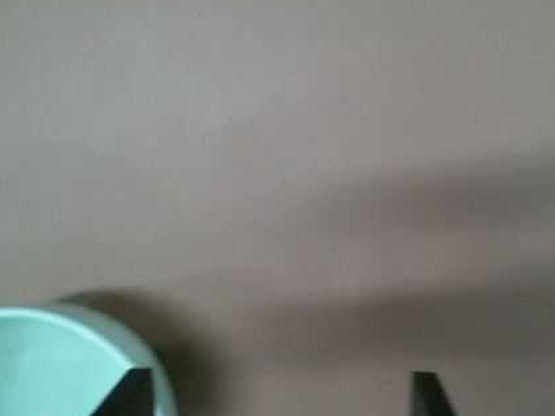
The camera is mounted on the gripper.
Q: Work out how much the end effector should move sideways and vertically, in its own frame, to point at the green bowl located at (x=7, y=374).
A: 6.3 in left and 1.9 in down
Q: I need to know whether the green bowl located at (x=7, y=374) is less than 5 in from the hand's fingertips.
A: No
